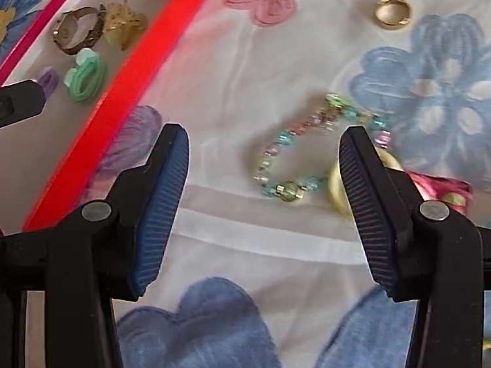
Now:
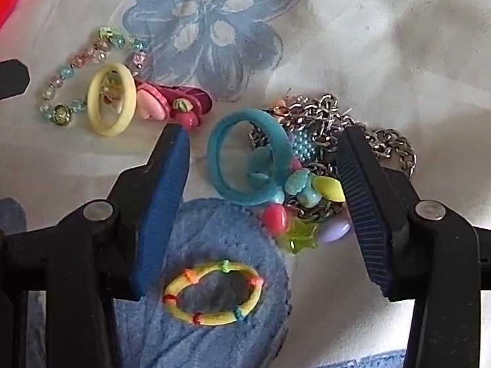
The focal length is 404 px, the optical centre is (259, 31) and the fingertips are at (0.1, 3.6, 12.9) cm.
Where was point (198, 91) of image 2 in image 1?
[462, 183]
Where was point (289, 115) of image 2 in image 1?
out of view
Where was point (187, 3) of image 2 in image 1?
[426, 82]
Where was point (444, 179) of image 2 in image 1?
out of view
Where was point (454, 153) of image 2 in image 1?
out of view
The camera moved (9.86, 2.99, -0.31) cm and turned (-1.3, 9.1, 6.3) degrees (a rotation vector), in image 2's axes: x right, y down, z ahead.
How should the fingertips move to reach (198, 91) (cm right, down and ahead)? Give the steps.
Same point in image 1: (462, 183)
Lens distortion: too large to triangulate
Depth by eye ≈ 17.4 cm
Right of the camera = (x - centre x) × depth / focal length = (198 - 259) × 17.4 / 404 = -2.6 cm
Down from the camera = (y - centre y) × depth / focal length = (91 - 31) × 17.4 / 404 = 2.6 cm
Offset = (right, down, depth) - fingertips = (-2.6, 2.6, 17.4) - (0.1, 3.6, 12.9) = (-2.7, -1.0, 4.5) cm
Would closing now pinch that exact spot? no
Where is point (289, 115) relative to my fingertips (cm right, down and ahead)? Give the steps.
Same point in image 1: out of view, so can't triangulate
Depth by eye ≈ 14.9 cm
Right of the camera = (x - centre x) × depth / focal length = (289 - 259) × 14.9 / 404 = 1.1 cm
Down from the camera = (y - centre y) × depth / focal length = (115 - 31) × 14.9 / 404 = 3.1 cm
Offset = (right, down, depth) - fingertips = (1.1, 3.1, 14.9) - (0.1, 3.6, 12.9) = (1.0, -0.5, 2.0) cm
Would closing now pinch that exact spot? no
